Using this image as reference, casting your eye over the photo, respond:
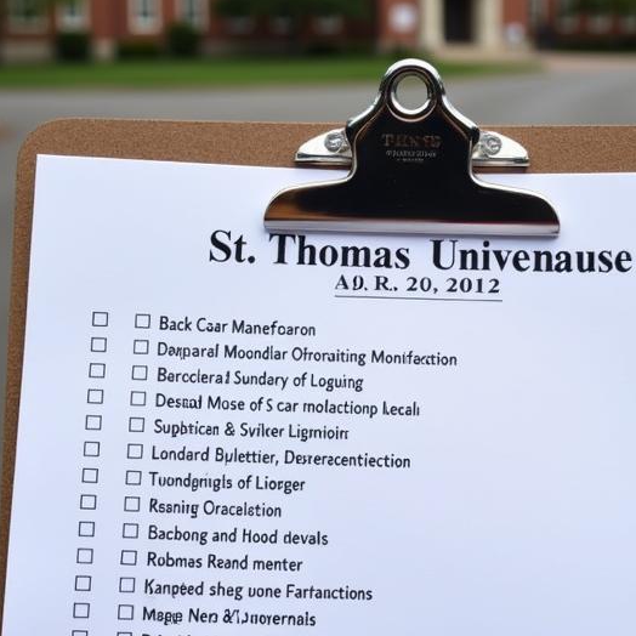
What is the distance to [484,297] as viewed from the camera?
1187 mm

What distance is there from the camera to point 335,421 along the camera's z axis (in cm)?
120

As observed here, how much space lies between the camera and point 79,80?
29902 mm

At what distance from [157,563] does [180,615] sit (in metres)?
0.06

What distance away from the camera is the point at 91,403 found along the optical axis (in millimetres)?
1210

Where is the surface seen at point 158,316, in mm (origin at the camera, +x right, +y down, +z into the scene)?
(-175, -3, 1212)

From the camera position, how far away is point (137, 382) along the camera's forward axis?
1206 mm

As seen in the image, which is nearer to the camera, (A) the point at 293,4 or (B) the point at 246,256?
(B) the point at 246,256

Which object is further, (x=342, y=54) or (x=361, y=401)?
(x=342, y=54)

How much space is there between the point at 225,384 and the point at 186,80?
27.8m

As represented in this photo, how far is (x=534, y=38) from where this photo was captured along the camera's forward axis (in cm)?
5390

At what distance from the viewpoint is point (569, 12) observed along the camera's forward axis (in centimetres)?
5377

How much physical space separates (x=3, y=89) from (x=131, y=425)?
92.0 ft

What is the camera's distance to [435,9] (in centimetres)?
4698

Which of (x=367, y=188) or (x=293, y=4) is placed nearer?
(x=367, y=188)

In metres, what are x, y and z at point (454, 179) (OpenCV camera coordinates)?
(0.15, -0.15, 1.17)

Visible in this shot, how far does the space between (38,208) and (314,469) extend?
42cm

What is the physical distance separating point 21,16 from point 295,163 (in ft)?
151

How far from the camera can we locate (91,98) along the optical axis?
76.9ft

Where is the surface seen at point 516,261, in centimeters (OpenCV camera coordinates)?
(22, -6, 118)

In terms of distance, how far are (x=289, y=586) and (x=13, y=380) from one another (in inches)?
14.6
